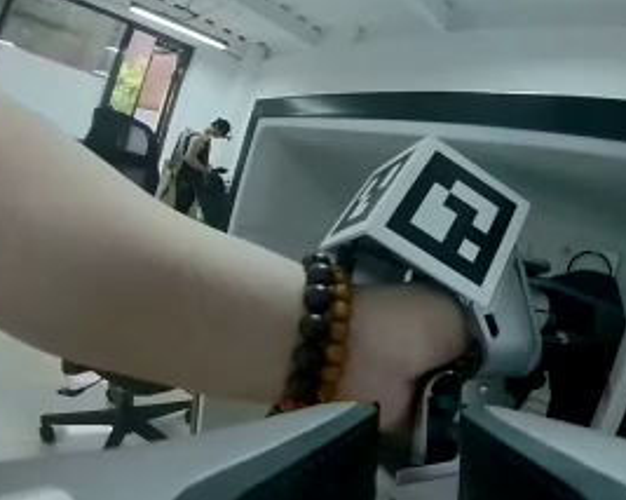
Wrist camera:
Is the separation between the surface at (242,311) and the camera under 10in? Yes
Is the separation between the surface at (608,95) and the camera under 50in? No
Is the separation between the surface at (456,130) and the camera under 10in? Yes
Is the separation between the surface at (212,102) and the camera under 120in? No
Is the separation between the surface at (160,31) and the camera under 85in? No
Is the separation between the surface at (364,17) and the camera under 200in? Yes
